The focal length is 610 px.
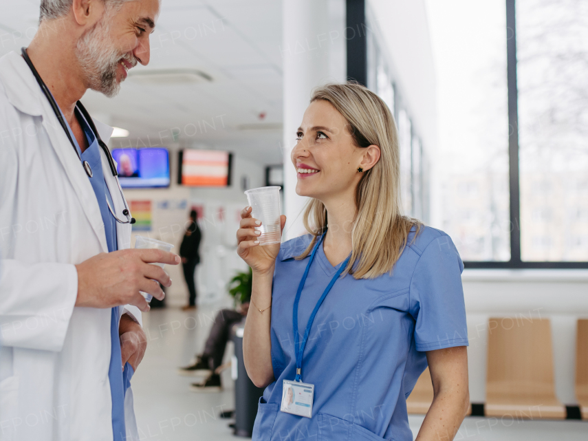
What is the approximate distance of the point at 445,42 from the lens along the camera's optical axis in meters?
5.34

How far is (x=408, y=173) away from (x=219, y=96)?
2.77 meters

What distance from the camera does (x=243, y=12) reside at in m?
5.09

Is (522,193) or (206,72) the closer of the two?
(522,193)

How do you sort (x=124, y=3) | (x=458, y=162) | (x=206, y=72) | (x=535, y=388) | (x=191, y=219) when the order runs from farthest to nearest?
(x=191, y=219) → (x=206, y=72) → (x=458, y=162) → (x=535, y=388) → (x=124, y=3)

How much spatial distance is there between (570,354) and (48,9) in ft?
13.5

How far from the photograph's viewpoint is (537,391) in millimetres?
4170

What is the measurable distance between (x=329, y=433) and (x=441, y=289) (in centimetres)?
42

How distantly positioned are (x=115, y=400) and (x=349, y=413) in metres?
0.53

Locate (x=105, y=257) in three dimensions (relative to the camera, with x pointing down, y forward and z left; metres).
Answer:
(0.07, 1.15, 0.36)

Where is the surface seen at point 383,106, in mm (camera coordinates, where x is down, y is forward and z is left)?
(-315, 1688, -247)

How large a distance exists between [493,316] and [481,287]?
0.22 metres

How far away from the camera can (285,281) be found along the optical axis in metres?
1.62

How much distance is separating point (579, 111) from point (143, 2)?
4166mm

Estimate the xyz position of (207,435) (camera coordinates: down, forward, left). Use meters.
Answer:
(1.59, 4.55, 0.64)

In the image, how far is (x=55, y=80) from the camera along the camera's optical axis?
135cm

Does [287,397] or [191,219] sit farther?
[191,219]

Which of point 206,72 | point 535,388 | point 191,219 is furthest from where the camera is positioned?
point 191,219

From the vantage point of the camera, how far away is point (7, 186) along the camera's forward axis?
1138mm

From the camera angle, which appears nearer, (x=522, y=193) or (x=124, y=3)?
(x=124, y=3)

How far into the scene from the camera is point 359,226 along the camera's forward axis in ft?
5.22

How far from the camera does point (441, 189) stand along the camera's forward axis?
5.51m

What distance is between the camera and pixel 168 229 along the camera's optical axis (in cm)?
1248
